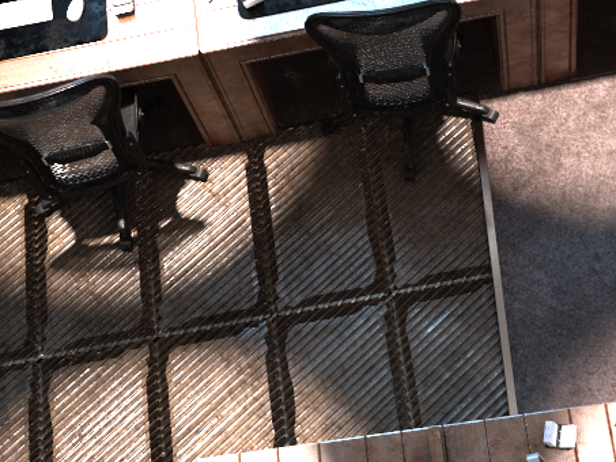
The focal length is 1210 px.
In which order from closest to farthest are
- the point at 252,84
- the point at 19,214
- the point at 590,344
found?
the point at 590,344 < the point at 252,84 < the point at 19,214

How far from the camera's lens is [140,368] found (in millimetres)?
5181

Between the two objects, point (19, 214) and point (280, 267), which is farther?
point (19, 214)

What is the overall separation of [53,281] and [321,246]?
1205 millimetres

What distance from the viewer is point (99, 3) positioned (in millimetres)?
5086

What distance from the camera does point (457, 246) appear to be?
16.9 feet

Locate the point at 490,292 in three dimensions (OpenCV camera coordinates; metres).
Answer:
(0.77, 0.26, 5.03)

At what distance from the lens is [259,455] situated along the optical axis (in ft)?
13.6

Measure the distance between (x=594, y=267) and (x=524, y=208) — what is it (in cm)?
41

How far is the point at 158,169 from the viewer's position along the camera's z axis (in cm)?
548

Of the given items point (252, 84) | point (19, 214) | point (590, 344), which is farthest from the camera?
point (19, 214)

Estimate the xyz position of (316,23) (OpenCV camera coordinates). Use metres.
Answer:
(0.03, -0.77, 4.54)

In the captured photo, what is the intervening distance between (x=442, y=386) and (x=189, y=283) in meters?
1.21

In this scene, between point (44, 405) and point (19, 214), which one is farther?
point (19, 214)

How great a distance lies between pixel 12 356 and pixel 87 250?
0.56 m

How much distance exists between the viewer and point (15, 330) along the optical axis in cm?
537

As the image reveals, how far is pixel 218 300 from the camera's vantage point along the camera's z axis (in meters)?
5.25

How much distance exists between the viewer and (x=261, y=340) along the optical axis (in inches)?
202

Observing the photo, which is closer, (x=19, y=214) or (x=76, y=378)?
(x=76, y=378)

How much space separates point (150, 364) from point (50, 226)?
0.86 meters

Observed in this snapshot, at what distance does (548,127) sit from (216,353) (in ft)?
5.76

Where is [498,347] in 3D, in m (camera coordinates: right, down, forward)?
(0.78, 0.48, 4.92)

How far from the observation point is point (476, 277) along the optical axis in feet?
16.6
